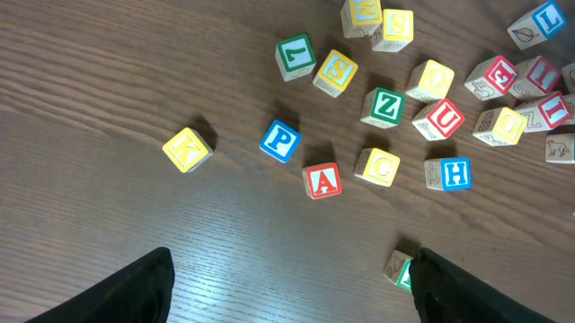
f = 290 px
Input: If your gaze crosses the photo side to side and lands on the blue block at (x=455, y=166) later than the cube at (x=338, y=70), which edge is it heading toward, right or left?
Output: right
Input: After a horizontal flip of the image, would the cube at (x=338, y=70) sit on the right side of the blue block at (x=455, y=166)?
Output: yes
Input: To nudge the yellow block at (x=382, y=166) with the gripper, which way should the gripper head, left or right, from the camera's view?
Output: right
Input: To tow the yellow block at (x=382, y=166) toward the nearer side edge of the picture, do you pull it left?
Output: no
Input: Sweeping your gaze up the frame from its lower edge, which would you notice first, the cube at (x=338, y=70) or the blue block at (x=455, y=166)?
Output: the blue block
